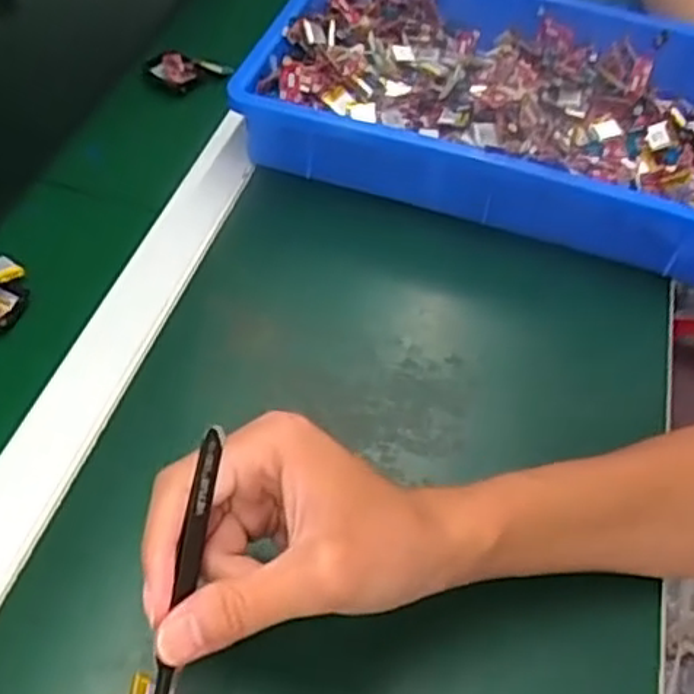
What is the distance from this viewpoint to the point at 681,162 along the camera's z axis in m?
0.635

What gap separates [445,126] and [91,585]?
375 mm

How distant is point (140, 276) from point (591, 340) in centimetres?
28.2

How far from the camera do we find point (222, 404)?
0.469 meters

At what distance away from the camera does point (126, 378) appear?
1.613 feet

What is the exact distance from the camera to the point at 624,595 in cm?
41.3

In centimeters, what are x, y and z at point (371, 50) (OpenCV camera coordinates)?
(1.7, -21.6, 61.9)

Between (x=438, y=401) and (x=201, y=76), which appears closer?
(x=438, y=401)

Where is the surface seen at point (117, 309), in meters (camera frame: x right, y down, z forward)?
(-0.141, -0.023, 0.518)

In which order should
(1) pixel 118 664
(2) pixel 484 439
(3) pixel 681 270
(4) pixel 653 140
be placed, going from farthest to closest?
(4) pixel 653 140
(3) pixel 681 270
(2) pixel 484 439
(1) pixel 118 664

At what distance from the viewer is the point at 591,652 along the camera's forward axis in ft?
1.318

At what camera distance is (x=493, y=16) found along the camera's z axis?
2.274ft

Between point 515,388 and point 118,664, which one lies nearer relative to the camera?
point 118,664

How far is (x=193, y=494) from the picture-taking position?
0.318 meters

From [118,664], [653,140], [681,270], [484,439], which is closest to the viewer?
[118,664]

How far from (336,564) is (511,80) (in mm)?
457

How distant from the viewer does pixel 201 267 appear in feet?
1.780

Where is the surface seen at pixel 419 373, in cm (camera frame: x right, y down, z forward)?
(4.2, 1.6, 50.2)

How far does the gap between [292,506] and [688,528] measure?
19.5 centimetres

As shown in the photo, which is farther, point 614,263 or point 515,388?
point 614,263

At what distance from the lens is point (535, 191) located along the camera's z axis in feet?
1.792

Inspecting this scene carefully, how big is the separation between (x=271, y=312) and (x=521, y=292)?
0.543 feet

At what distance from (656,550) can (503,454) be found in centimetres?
9.5
